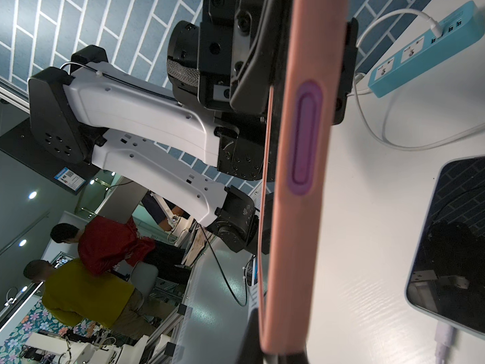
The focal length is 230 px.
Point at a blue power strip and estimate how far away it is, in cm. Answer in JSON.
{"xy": [429, 50], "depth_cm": 33.2}
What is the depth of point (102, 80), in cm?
29.0
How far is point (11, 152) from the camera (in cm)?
63.3
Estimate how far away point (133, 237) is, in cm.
209.3
